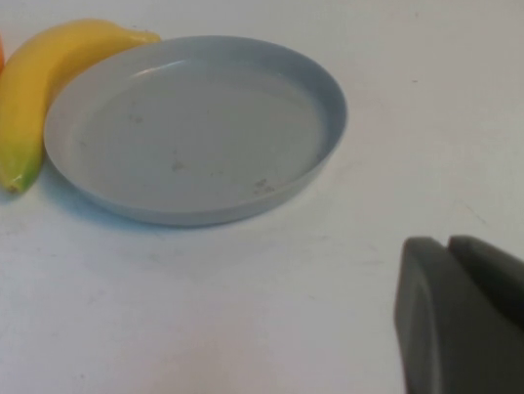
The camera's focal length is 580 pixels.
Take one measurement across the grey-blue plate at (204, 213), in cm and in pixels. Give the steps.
True size: about 17.8 cm
Edges: (45, 131), (343, 131)
Apparent size = 343 - 45 = 298 px
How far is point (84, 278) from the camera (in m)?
0.286
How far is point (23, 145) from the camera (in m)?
0.335
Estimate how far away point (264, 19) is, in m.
0.492
